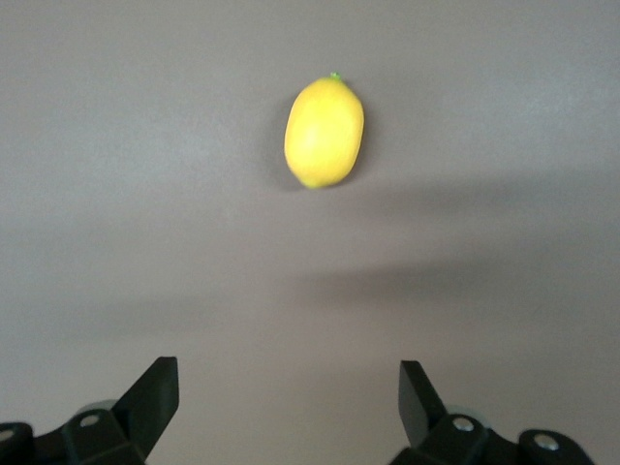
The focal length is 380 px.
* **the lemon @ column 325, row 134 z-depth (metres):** 0.27
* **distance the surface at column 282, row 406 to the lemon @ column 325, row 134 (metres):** 0.28
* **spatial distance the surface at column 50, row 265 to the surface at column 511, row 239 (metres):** 0.44
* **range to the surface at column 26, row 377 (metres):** 0.39
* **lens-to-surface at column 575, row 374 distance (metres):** 0.38
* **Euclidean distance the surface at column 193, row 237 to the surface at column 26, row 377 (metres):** 0.23
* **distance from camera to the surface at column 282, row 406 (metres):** 0.39
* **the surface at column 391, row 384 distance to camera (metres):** 0.38
